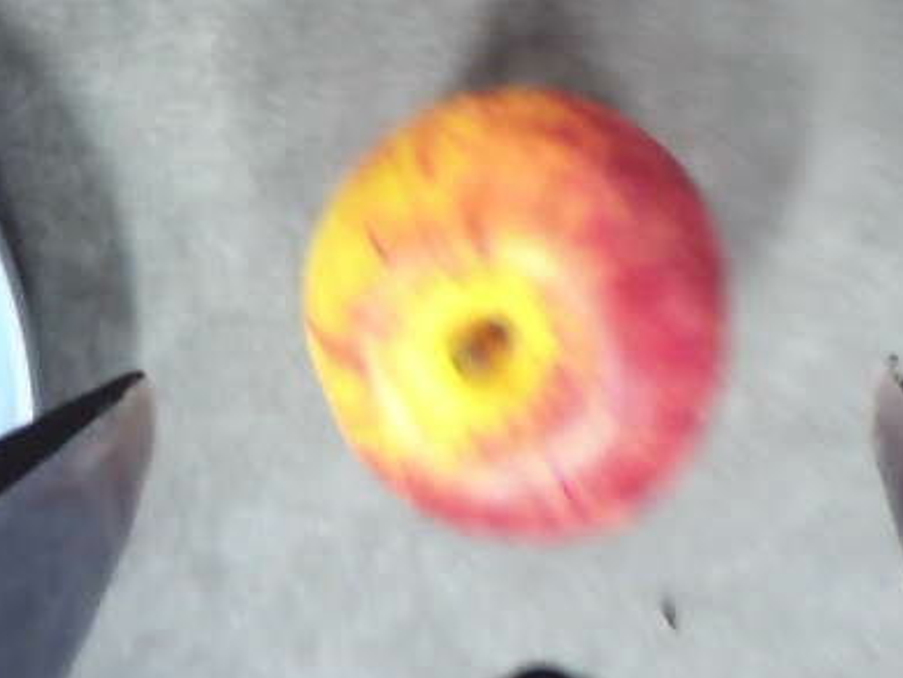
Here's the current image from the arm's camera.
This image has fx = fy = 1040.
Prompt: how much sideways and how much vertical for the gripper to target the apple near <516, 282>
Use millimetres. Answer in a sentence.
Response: Shift it 1 mm left and 3 mm up.

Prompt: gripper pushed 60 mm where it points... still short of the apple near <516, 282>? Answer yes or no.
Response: no

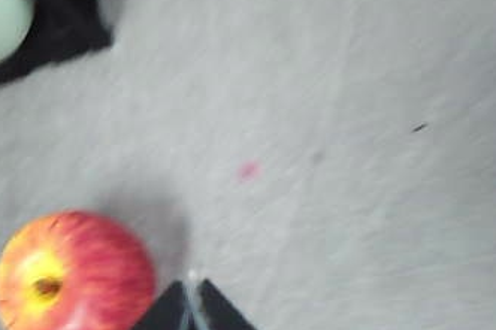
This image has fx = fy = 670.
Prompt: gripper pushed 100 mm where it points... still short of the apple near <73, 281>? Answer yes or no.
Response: yes

